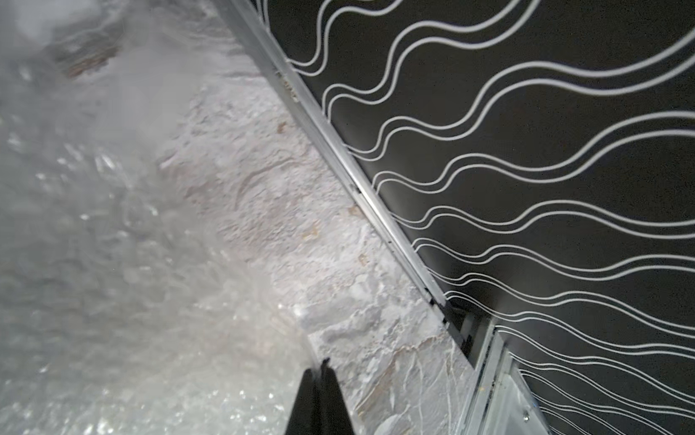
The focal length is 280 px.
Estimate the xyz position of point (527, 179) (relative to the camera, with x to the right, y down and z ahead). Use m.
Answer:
(0.106, -0.021, 0.178)

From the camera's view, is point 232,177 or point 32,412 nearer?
point 32,412

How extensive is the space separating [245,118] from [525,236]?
200 millimetres

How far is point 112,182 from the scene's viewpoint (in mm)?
117

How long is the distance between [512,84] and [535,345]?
0.254 meters

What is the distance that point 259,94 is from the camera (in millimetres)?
167

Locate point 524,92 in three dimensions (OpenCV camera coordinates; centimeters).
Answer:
(8.6, -5.7, 14.8)

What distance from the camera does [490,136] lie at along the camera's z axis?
172 millimetres

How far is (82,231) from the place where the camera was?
0.109 meters

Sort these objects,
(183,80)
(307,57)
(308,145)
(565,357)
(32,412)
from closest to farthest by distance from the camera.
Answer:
(32,412) → (183,80) → (308,145) → (307,57) → (565,357)

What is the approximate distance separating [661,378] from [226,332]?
315 mm

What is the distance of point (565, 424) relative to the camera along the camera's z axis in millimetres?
367

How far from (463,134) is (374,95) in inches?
2.51

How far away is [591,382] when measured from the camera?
0.280 meters

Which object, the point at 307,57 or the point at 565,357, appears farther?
the point at 565,357

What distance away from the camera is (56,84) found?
108 millimetres

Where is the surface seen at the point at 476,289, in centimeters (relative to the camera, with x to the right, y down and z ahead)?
(12.6, 6.7, 29.0)

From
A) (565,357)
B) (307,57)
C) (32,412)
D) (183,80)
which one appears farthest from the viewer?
(565,357)

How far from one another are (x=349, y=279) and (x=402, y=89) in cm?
12.2

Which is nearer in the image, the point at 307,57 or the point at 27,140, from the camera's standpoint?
the point at 27,140

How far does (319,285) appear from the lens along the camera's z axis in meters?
0.185

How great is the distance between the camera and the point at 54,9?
0.110 meters

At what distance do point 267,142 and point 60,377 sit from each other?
0.450 feet
